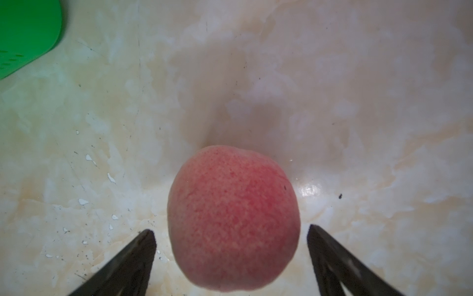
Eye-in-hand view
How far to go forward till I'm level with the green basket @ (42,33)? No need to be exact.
Approx. 0.09 m.
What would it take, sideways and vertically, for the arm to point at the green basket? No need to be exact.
0.15 m left / 0.10 m up.
